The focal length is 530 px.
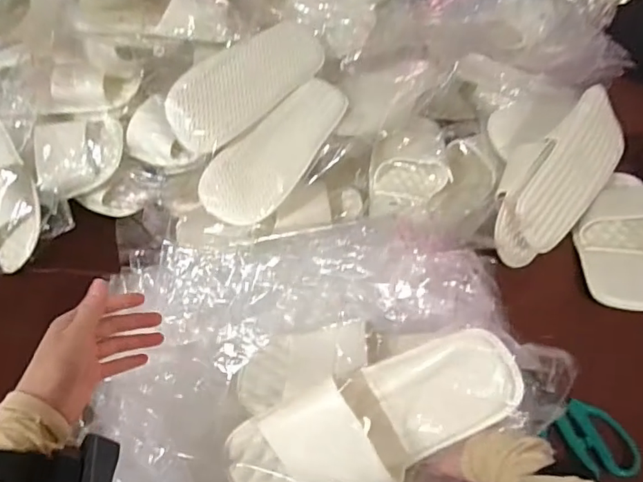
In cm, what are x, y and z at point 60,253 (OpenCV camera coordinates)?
(-35.4, 1.9, 67.9)

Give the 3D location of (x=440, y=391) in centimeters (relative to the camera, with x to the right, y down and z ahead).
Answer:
(10.4, 13.6, 46.7)

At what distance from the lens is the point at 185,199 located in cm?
75.8

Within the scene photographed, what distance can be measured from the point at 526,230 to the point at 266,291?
0.320 metres

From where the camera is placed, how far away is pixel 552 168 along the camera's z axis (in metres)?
0.684

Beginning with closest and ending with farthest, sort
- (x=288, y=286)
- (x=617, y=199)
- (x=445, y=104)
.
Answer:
(x=288, y=286)
(x=617, y=199)
(x=445, y=104)

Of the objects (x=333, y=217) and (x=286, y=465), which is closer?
(x=286, y=465)

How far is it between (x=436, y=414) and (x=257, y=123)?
0.410m

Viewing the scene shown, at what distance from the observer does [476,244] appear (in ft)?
2.285

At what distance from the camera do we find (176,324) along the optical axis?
0.555 m

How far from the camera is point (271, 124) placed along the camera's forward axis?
681 mm

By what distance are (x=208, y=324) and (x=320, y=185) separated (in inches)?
9.99

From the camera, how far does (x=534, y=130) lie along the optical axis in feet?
2.607

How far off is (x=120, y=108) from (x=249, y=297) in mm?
361

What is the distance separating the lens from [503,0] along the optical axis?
3.349 ft

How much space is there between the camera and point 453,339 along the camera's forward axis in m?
0.469

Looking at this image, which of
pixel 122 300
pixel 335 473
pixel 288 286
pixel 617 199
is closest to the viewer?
pixel 335 473

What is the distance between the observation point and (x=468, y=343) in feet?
1.528

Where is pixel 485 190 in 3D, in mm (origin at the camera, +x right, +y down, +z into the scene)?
(226, -65, 777)

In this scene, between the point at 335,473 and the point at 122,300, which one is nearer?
the point at 335,473

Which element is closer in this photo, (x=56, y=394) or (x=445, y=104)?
(x=56, y=394)

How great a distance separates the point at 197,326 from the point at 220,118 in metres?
0.257

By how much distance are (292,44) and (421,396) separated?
1.617 ft
